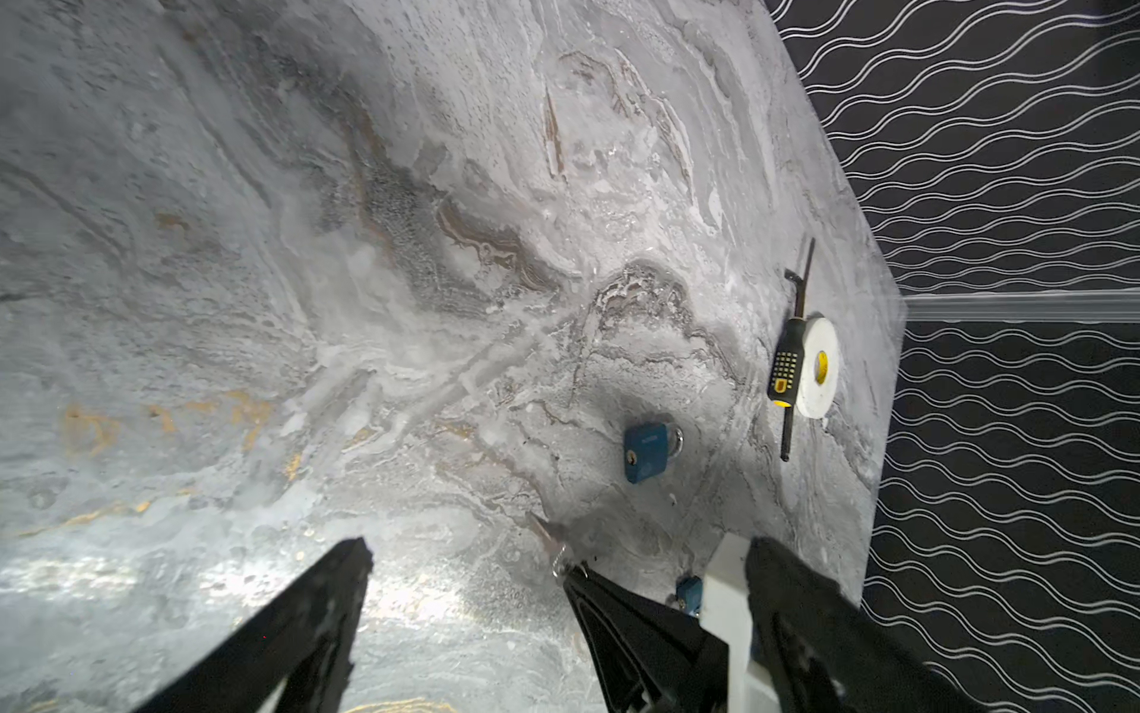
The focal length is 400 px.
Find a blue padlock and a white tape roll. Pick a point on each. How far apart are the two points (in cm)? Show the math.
Blue padlock: at (655, 441), depth ≈ 30.5 cm
White tape roll: at (821, 343), depth ≈ 50.5 cm
Gap across the image ≈ 26.7 cm
Depth gap = 50.5 - 30.5 = 20.0 cm
Straight-line distance = sqrt(gap across the image^2 + depth gap^2) = sqrt(26.7^2 + 20.0^2) = 33.4 cm
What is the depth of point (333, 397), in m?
0.185
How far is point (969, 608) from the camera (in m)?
0.605
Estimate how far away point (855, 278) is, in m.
0.598
